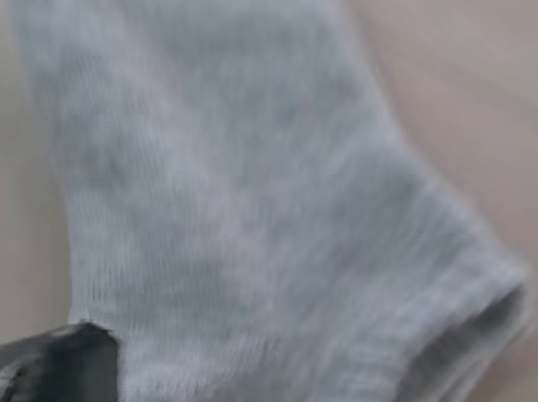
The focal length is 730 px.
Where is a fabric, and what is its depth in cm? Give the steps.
Location: (305, 301)
Edge pixels: (70, 246), (442, 187)
Apparent size = sqrt((442 - 70)**2 + (246 - 187)**2) = 377 px
Physical size ~ 8.4 cm
Distance = focal length * physical size / apparent size = 730 * 8.4 / 377 = 16.3 cm
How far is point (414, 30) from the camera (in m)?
0.181
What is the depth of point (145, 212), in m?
0.165
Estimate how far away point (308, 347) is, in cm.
14.6
